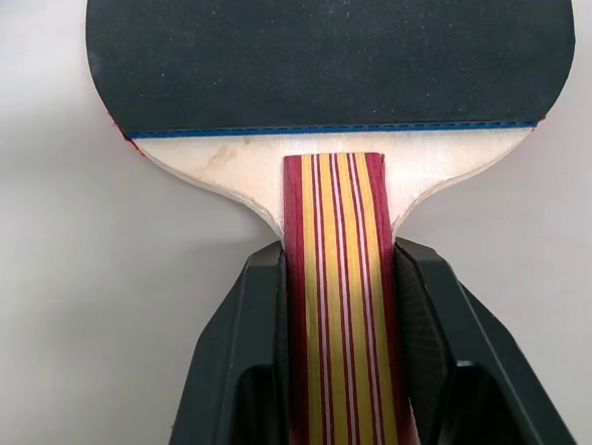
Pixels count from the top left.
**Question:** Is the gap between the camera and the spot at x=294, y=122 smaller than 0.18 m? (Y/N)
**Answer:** Y

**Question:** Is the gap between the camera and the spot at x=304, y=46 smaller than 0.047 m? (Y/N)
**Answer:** N

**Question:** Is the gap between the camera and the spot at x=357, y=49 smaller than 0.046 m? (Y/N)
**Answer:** N

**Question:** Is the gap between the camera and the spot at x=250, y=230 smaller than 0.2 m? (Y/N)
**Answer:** Y

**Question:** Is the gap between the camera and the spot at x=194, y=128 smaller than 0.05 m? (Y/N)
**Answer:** N

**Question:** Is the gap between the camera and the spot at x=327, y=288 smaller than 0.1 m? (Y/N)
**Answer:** Y

